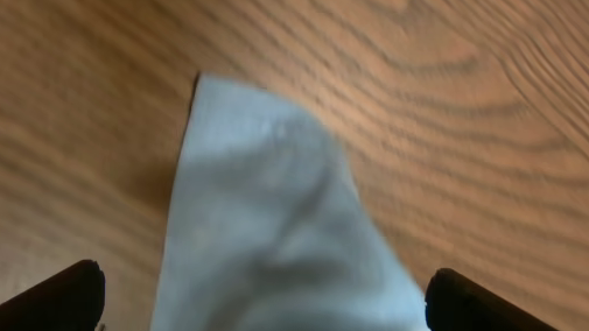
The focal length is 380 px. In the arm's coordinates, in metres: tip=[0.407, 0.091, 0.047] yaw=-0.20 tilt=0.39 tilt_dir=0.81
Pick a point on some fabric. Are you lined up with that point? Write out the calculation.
Fabric: pixel (286, 283)
Going straight down, the gripper lands at: (237, 219)
Offset right in the picture ≈ 0.020 m
Offset up in the picture ≈ -0.028 m
Picture right, in the arm's axes = (cos(yaw), sin(yaw)) = (cos(-0.20), sin(-0.20)) = (0.980, -0.199)
Picture up, in the arm's axes = (-sin(yaw), cos(yaw)) = (0.199, 0.980)
Move = offset right · picture right + offset up · picture up = 0.020 · (0.980, -0.199) + (-0.028) · (0.199, 0.980) = (0.014, -0.031) m
New position = tip + move = (0.407, 0.091) + (0.014, -0.031) = (0.421, 0.060) m
Distance to move = √(0.014² + (-0.031)²) = 0.034 m
Lined up (within 0.02 m)? 0.034 ≥ 0.02, so no
